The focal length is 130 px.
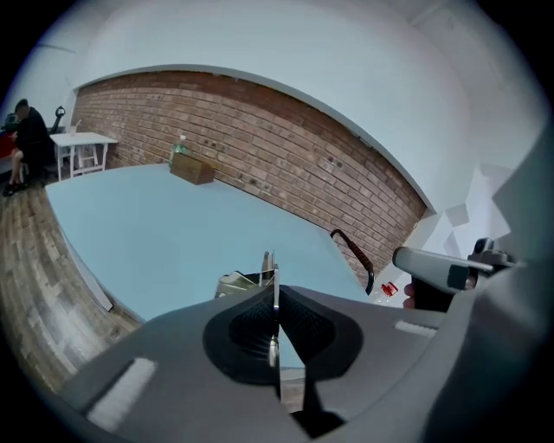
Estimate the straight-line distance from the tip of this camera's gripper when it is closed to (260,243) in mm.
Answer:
318

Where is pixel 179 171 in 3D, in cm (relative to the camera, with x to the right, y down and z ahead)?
(-49.3, -25.2, 54.5)

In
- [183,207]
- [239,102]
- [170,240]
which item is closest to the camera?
[170,240]

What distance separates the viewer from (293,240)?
0.547 m

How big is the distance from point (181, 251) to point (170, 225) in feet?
0.325

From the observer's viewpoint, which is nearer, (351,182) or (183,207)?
(183,207)

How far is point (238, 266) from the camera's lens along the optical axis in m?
0.294

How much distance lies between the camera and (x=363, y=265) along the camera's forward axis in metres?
0.491

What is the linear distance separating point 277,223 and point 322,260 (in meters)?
0.266

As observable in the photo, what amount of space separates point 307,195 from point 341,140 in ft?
1.381

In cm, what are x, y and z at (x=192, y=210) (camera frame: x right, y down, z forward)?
(-28.5, -3.7, 39.3)

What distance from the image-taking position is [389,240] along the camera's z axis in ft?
3.198

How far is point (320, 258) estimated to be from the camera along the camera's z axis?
20.37 inches

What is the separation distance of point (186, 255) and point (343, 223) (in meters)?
0.963

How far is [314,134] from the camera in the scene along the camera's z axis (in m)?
0.696

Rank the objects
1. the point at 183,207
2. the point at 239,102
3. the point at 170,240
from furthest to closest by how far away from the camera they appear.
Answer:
1. the point at 239,102
2. the point at 183,207
3. the point at 170,240

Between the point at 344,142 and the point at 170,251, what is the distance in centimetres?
99.3

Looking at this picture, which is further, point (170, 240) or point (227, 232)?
point (227, 232)

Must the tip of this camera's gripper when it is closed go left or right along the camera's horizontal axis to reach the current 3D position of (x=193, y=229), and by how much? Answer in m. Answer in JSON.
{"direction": "left", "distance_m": 0.239}

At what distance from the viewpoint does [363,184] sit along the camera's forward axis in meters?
0.803

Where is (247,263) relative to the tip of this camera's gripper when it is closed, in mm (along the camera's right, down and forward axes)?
(-85, 53, 208)

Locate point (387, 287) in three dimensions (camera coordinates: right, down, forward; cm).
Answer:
(80.0, 48.3, 72.3)

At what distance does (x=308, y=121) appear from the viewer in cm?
66.7

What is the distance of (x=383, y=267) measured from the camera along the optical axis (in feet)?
3.603

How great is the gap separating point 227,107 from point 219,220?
74.8cm

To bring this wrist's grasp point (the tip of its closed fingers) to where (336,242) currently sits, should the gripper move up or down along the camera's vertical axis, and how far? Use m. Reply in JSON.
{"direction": "down", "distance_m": 0.115}

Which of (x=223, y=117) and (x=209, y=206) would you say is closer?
(x=209, y=206)
